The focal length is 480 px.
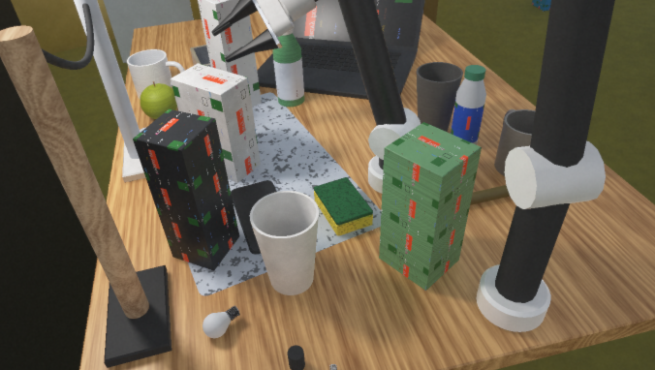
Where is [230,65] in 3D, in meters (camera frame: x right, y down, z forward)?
(-0.181, -0.222, 0.878)

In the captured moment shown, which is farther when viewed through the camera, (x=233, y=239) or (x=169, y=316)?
(x=233, y=239)

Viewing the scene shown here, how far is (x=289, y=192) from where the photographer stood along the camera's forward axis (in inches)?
22.85

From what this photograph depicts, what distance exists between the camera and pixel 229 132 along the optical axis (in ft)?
2.344

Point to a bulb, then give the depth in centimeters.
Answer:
(219, 322), 54.7 centimeters

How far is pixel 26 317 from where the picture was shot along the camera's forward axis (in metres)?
1.009

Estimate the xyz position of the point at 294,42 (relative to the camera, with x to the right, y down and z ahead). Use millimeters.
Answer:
(-63, -266, 887)

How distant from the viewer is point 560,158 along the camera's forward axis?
42.7 cm

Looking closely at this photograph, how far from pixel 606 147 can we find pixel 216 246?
2.149 m

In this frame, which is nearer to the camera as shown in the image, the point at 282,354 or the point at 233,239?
the point at 282,354

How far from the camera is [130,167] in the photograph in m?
0.796

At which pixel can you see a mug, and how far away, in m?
[151, 71], 0.955 m

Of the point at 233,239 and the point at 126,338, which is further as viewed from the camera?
the point at 233,239

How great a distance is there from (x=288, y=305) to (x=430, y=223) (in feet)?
0.658

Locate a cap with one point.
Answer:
(296, 358)

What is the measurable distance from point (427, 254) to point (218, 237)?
0.870 feet

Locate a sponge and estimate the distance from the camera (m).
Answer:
(343, 206), 0.685 m

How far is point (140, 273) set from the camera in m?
0.617

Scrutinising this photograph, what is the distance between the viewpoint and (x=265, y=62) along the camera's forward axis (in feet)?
3.582

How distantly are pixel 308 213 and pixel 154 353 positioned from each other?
0.236m

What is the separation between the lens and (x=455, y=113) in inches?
31.31
